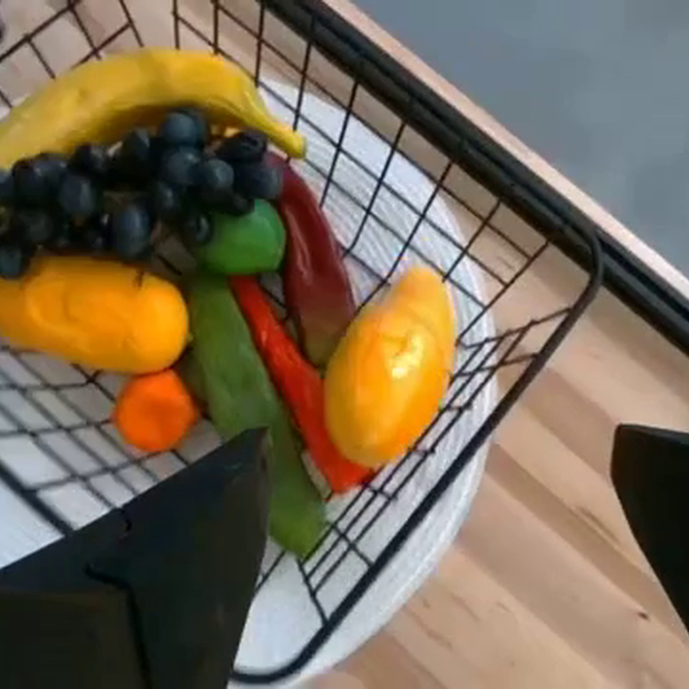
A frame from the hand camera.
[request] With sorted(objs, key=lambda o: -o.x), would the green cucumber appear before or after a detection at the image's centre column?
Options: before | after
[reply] after
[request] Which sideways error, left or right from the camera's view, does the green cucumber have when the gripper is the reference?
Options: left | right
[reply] left
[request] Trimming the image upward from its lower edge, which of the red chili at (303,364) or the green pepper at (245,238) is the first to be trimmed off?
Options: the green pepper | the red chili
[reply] the red chili
